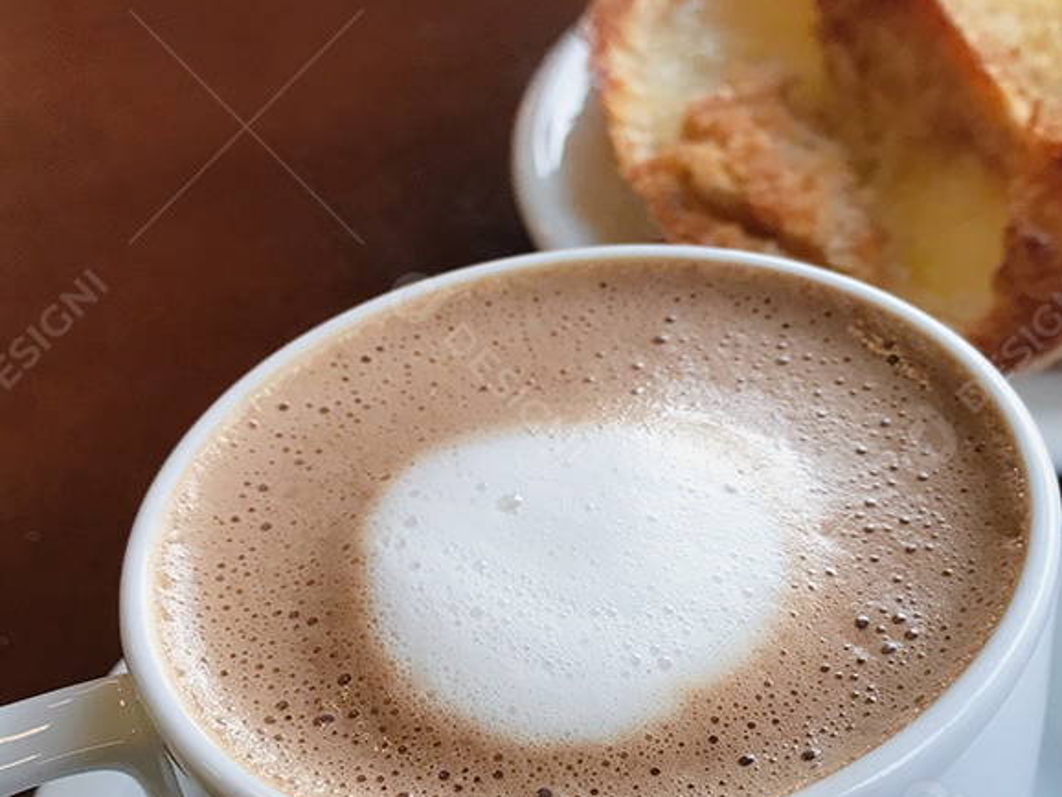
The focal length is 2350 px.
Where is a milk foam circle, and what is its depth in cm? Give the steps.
Position in the image: (581, 572)
Edges: (372, 616), (803, 524)
Size in the image = sqrt((803 - 372)^2 + (616 - 524)^2) = 441 px
Real size: about 4.2 cm
Depth = focal length * real size / size in the image = 2350 * 4.2 / 441 = 22.4 cm
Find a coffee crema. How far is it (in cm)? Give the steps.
Position in the image: (588, 550)
Edges: (158, 621), (1022, 483)
Size in the image = sqrt((1022 - 158)^2 + (621 - 483)^2) = 875 px
Real size: about 8.4 cm
Depth = focal length * real size / size in the image = 2350 * 8.4 / 875 = 22.6 cm
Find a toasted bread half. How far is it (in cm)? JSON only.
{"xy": [844, 103], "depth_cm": 32.2}
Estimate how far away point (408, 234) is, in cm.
34.5
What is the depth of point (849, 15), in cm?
31.9
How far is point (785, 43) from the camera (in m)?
0.334
